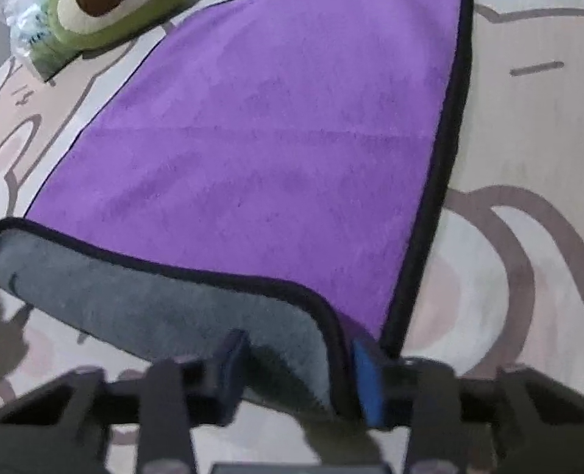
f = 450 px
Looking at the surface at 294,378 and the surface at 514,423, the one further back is the surface at 294,378.
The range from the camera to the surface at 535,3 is 26 cm.
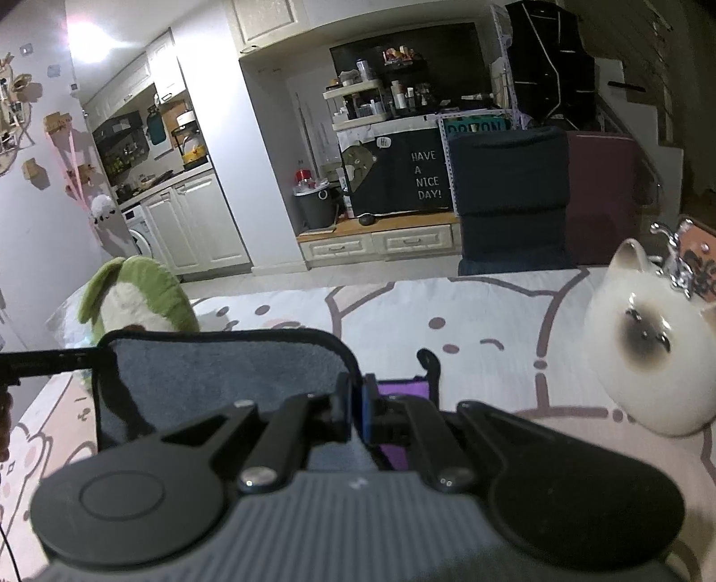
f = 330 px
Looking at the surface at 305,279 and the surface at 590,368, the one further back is the surface at 305,279.
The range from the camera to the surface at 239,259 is 240 cm.
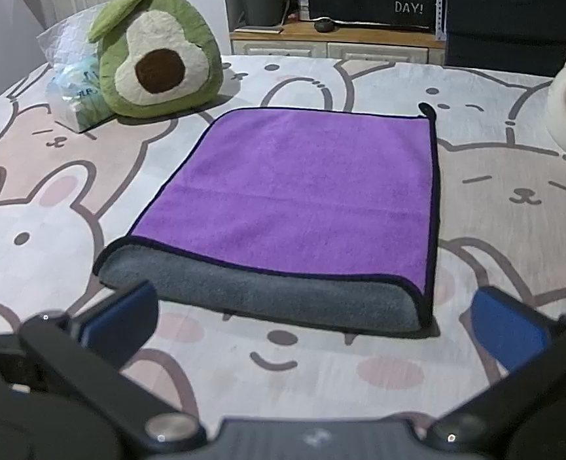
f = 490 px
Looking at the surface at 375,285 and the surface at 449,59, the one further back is the surface at 449,59.
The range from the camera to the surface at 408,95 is 65 cm.
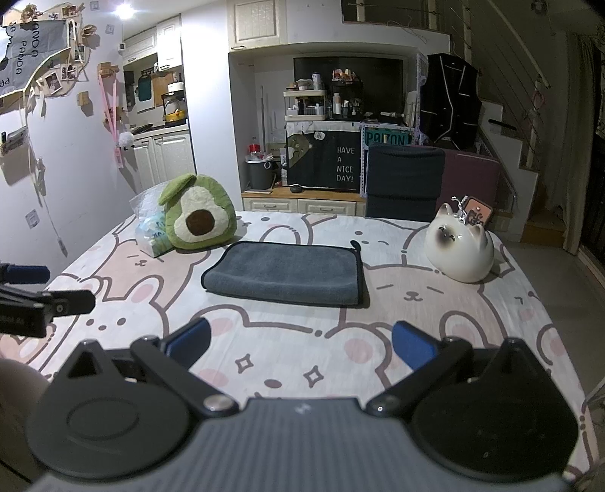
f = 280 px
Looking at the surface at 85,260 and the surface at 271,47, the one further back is the surface at 271,47.
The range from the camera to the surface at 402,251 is 61 cm.
